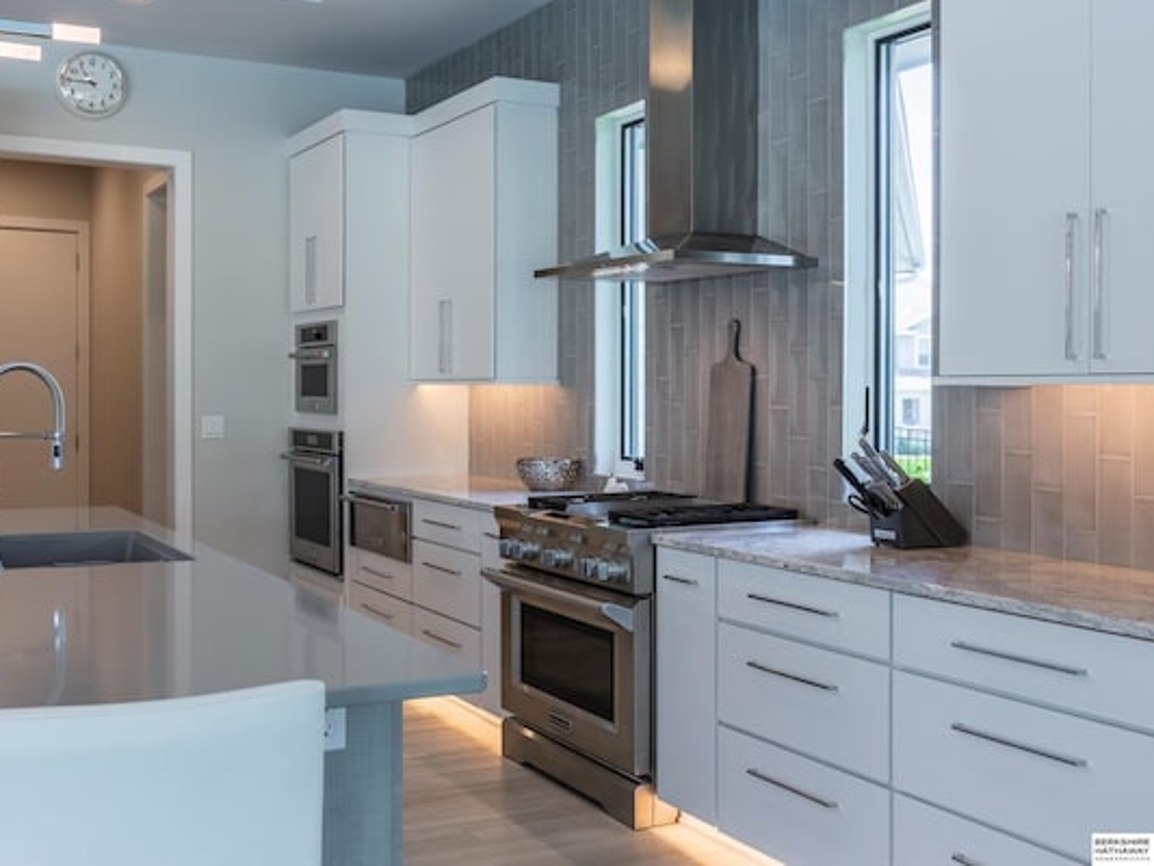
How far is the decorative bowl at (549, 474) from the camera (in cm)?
491.0
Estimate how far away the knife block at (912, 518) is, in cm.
322.7
